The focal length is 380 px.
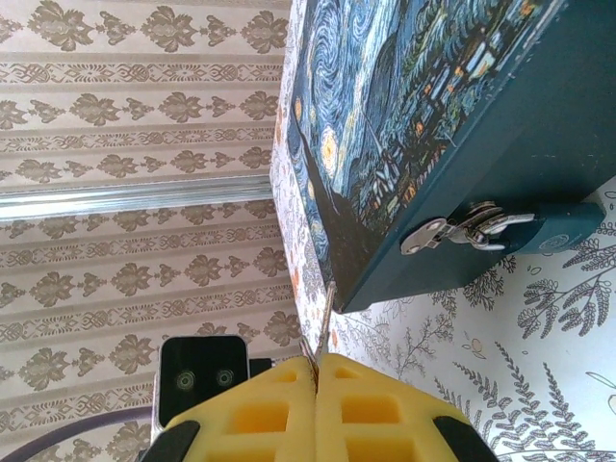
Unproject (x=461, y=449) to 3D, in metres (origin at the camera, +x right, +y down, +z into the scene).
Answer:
(0.022, 0.032, 0.055)

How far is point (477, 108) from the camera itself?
78 millimetres

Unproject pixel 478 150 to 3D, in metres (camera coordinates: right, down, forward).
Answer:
(0.039, -0.019, 0.087)

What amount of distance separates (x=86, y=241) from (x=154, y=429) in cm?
69.2

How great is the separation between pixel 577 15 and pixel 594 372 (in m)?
0.132

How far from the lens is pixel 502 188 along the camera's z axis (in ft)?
0.367

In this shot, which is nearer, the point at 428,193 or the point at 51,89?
the point at 428,193

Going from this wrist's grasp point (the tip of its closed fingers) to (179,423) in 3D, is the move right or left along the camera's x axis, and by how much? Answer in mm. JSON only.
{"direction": "left", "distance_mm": 23}

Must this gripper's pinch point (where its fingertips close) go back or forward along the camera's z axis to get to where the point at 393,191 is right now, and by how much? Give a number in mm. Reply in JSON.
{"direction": "forward", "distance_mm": 24}

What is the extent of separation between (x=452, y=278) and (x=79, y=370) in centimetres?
67.6

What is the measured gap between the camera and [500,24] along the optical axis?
0.070 meters

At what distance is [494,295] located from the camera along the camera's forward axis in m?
0.184

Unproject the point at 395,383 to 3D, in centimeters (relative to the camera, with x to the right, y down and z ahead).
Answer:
(1.7, 3.1, 7.5)

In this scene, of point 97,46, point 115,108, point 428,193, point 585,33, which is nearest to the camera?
point 585,33

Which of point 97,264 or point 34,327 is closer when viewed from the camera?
point 34,327

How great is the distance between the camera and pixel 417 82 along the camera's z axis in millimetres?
98

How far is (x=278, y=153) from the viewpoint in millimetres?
663

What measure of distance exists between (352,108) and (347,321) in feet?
0.986

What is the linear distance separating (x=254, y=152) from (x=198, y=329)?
0.367m

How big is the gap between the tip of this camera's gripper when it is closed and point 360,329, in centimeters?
28.3

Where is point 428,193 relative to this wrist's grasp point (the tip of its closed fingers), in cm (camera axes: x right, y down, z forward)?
(3.1, -4.5, 0.8)

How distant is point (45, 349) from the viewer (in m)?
0.635

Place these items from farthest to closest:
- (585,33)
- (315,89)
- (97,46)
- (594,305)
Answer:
(97,46), (315,89), (594,305), (585,33)

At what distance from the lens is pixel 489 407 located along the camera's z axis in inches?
7.71

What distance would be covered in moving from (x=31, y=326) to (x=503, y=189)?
786mm

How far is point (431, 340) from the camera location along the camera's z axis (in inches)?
9.61

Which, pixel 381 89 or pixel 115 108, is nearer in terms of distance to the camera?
pixel 381 89
